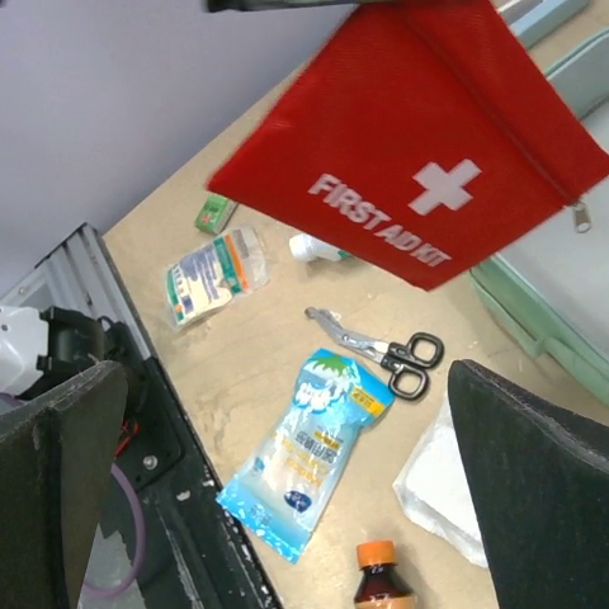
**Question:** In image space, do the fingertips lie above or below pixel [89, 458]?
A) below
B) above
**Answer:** B) above

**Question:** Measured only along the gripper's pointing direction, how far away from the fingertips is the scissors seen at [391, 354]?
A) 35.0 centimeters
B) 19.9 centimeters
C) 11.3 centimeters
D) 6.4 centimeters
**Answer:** B) 19.9 centimeters

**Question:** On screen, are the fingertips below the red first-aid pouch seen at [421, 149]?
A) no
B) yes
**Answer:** B) yes

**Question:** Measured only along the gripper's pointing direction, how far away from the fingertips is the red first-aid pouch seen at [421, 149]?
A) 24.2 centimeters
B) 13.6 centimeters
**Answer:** B) 13.6 centimeters

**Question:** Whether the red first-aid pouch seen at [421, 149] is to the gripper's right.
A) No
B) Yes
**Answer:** B) Yes

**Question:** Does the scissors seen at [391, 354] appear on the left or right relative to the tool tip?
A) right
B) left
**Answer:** A) right

